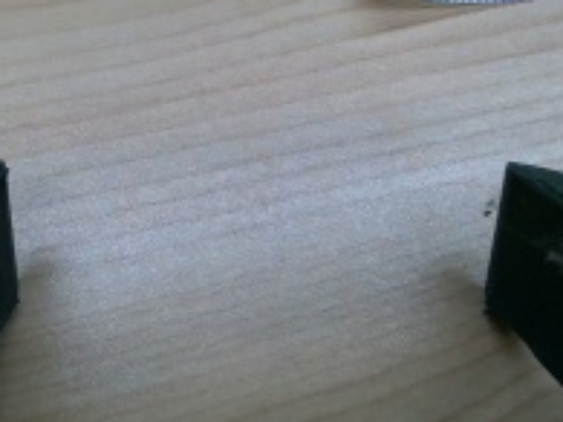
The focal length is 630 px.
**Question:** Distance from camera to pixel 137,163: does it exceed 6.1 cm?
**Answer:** yep

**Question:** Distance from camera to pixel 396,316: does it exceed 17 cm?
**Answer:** nope

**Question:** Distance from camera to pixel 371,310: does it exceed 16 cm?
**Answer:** nope

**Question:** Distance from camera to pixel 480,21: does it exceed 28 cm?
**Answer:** nope

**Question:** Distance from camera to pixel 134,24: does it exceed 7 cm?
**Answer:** yep

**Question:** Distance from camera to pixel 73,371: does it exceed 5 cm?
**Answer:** yep

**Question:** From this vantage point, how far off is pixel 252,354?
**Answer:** It's about 10.1 cm away.

